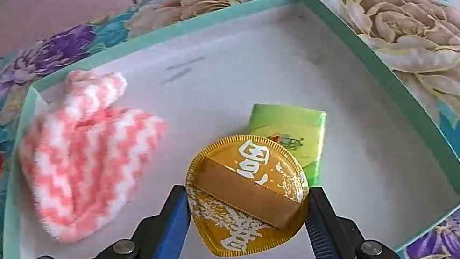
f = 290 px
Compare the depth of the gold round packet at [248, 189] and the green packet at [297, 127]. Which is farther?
The green packet.
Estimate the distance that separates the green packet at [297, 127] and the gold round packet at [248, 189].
0.07 m.
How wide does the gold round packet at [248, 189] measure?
0.05 m.
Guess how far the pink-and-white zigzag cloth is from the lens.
0.17 m.
